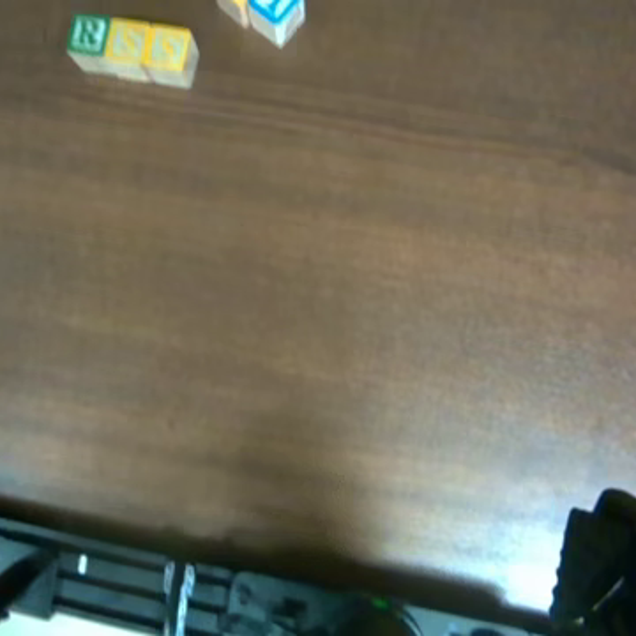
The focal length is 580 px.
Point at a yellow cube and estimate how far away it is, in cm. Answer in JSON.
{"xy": [172, 46], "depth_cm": 41.5}
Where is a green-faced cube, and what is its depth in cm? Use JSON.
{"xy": [89, 34], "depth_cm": 42.5}
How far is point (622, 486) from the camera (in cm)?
38.8
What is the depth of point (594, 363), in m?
0.40
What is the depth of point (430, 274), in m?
0.41
